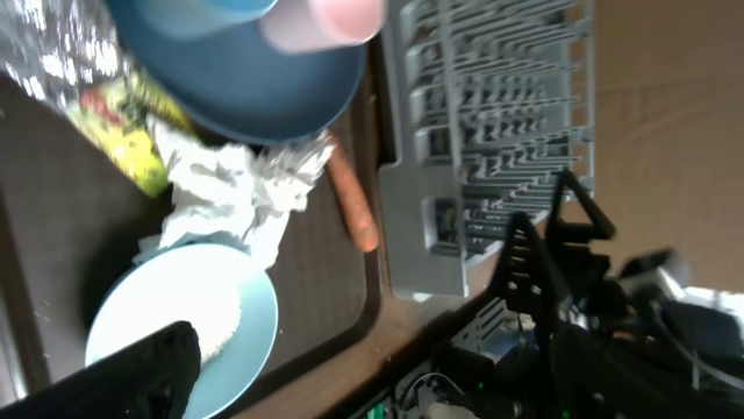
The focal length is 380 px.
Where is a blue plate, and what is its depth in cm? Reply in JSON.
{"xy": [264, 97], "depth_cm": 31.9}
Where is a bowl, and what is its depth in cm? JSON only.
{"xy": [194, 265], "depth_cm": 27.5}
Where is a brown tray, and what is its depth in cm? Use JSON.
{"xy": [78, 215], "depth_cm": 23.3}
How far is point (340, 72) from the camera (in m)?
0.34
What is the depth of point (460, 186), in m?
0.37
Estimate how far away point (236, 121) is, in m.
0.28
